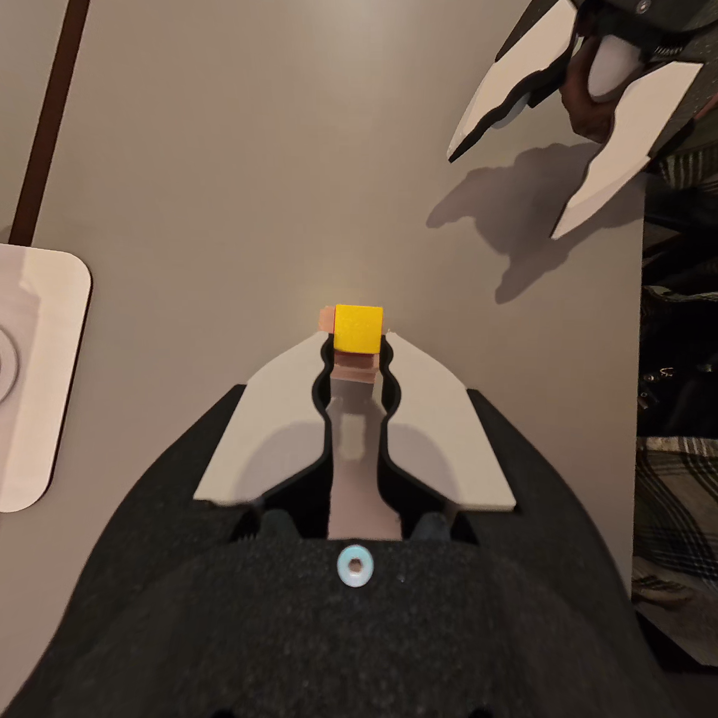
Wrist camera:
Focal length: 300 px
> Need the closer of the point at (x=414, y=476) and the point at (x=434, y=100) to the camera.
The point at (x=414, y=476)
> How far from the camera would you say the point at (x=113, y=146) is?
28.7 centimetres
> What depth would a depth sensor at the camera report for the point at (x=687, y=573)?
29.5 centimetres
